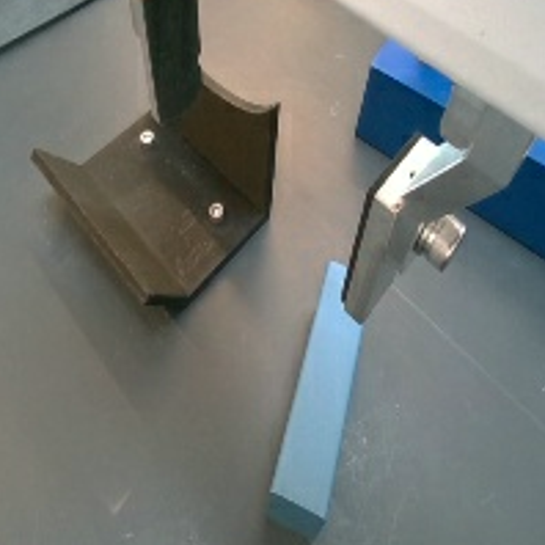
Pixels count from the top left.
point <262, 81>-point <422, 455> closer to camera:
Point <422, 455>.
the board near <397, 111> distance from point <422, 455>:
6.9 inches.
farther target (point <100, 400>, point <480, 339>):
Point <480, 339>.
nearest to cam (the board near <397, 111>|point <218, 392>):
Point <218, 392>.
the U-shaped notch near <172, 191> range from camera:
11.7 inches.
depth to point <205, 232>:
11.2 inches.
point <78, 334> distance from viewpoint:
10.0 inches.
